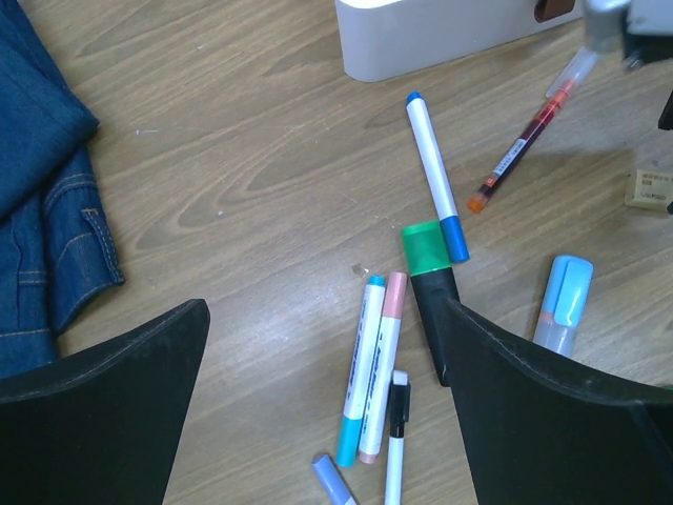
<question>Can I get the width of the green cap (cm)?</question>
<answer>2.6</answer>
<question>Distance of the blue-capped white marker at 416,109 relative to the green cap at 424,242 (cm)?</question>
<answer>9.5</answer>
